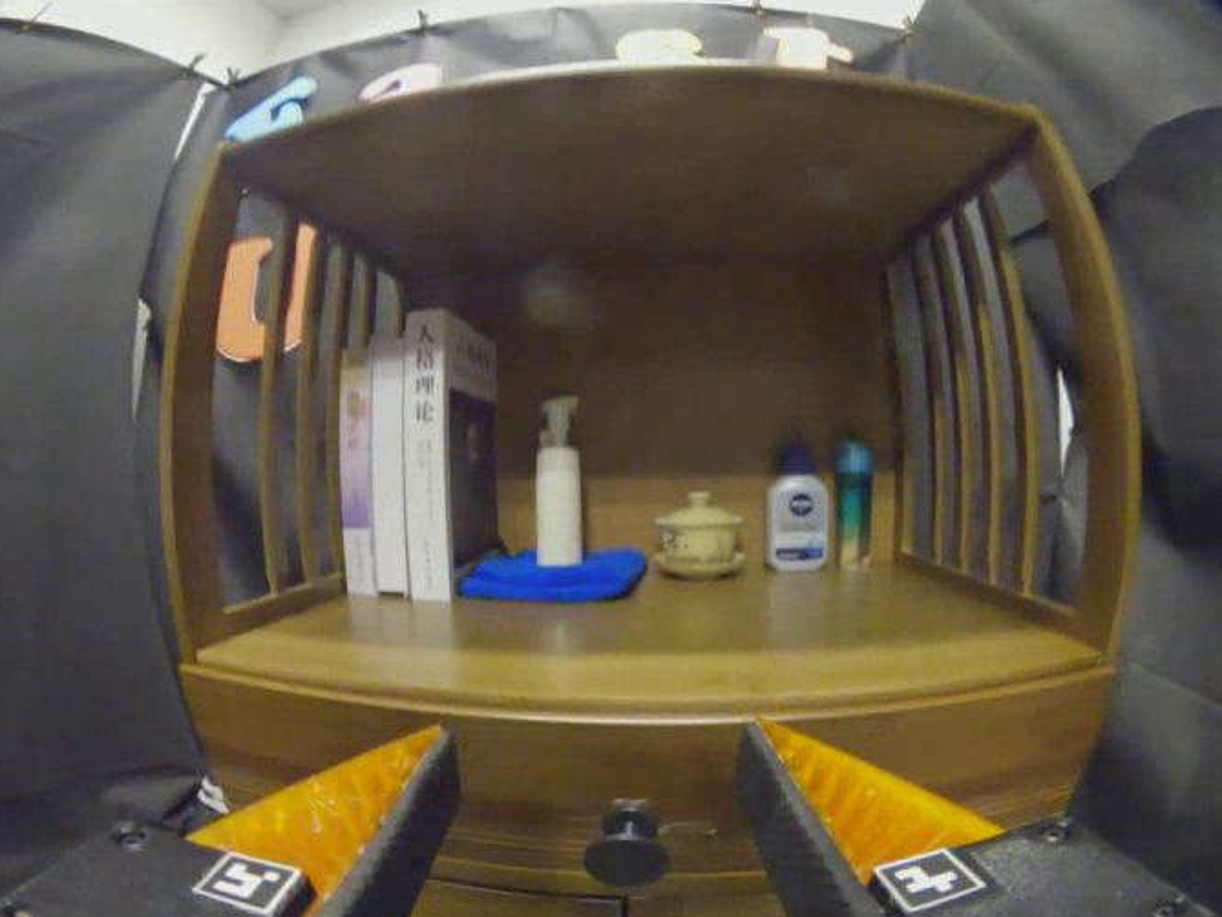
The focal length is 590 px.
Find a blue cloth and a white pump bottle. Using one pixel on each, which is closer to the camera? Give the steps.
Blue cloth: at (508, 576), depth ≈ 47.5 cm
White pump bottle: at (558, 457), depth ≈ 55.5 cm
Comparison: 47.5 < 55.5
Closer: blue cloth
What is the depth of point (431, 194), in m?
0.410
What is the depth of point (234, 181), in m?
0.302
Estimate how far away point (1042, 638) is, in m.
0.263
